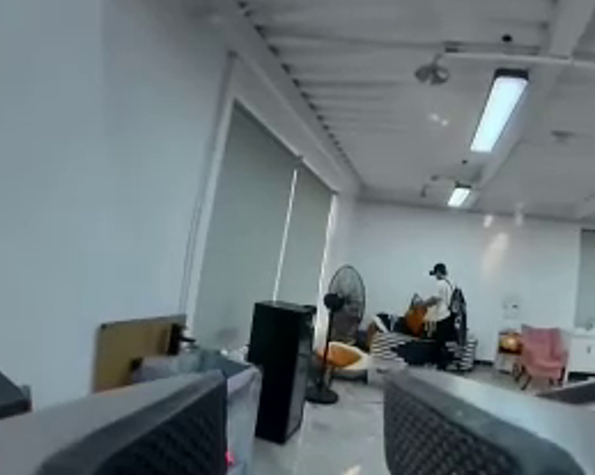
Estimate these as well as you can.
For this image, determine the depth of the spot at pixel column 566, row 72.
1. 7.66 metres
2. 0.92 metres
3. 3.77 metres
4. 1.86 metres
4

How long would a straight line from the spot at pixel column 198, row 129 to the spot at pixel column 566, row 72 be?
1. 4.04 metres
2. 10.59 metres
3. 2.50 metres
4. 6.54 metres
3

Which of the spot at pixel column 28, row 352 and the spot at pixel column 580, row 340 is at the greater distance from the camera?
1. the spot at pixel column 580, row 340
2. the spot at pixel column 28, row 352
1

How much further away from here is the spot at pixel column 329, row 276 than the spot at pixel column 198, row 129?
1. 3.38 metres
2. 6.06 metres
1

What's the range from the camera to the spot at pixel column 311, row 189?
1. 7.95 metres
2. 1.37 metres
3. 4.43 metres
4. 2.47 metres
3

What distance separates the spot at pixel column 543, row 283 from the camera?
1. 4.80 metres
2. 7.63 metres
1

